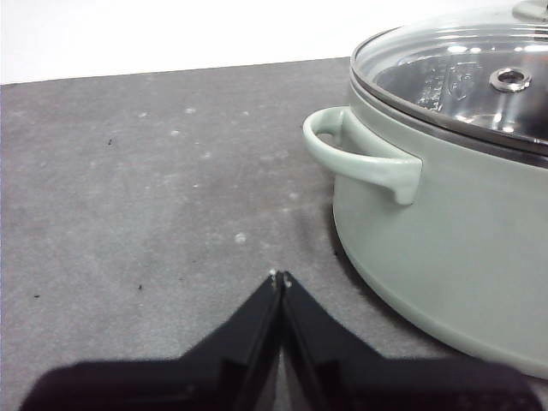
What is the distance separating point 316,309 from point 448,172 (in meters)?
0.101

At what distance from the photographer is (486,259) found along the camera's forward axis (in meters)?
0.176

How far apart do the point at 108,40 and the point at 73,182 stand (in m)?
0.375

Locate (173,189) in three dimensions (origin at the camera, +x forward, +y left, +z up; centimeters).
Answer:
(38.8, 10.7, 1.6)

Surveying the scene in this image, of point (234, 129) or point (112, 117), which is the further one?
point (112, 117)

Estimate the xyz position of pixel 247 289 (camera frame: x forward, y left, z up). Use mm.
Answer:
(278, 23, -60)

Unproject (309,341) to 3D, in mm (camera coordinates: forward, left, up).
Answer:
(85, -6, -30)

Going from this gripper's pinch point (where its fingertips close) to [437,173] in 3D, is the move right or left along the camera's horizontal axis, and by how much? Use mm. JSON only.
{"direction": "right", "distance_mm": 70}

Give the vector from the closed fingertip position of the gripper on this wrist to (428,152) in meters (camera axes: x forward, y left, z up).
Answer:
(0.039, -0.065, 0.050)

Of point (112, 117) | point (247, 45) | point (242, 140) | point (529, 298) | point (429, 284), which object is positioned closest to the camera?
point (529, 298)

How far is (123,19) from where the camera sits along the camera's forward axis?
0.652 m

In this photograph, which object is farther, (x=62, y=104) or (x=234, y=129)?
(x=62, y=104)

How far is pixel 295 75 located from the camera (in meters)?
0.664

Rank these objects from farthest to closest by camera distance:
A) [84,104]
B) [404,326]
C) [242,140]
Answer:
[84,104], [242,140], [404,326]

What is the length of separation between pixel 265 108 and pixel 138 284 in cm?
34.3

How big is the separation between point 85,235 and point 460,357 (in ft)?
0.975

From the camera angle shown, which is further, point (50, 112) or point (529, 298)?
point (50, 112)

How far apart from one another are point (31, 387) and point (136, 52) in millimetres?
601

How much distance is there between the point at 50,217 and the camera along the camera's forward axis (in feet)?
1.166

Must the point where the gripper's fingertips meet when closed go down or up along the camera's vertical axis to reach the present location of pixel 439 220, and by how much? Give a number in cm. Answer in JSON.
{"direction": "up", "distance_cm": 2.0}

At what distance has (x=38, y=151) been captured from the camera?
1.520 feet

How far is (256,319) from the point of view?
95mm

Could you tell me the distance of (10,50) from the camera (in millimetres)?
646

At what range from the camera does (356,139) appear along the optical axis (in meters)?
0.211

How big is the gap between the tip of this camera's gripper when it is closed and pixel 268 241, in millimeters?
187

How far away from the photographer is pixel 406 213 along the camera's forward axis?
7.71 inches

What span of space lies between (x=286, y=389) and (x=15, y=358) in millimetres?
168
